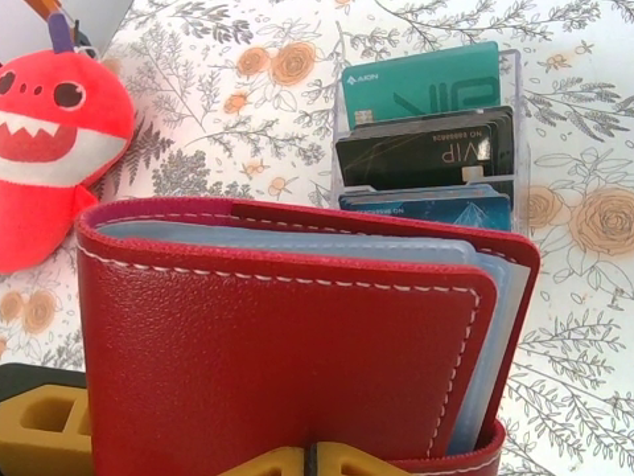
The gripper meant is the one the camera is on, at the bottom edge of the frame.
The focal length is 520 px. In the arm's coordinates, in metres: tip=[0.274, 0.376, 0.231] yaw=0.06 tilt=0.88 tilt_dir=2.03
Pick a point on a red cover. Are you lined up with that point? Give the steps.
Red cover: pixel (226, 355)
Going straight down, the gripper lands at: (482, 463)
Offset right in the picture: about -0.006 m
Offset up in the picture: about 0.018 m
Picture right, in the arm's axes = (cos(yaw), sin(yaw)) = (cos(0.06), sin(0.06)) = (0.998, 0.060)
Picture up, in the arm's axes = (-sin(yaw), cos(yaw)) = (-0.060, 0.998)
Move = offset right * picture right + offset up * picture up = -0.006 * (0.998, 0.060) + 0.018 * (-0.060, 0.998) = (-0.007, 0.018) m
Goal = tip + move = (0.274, 0.376) + (-0.007, 0.018) = (0.267, 0.394) m
Length of the move = sqrt((-0.007)^2 + 0.018^2) = 0.019 m
Lined up (within 0.02 m)? 0.019 < 0.02, so yes
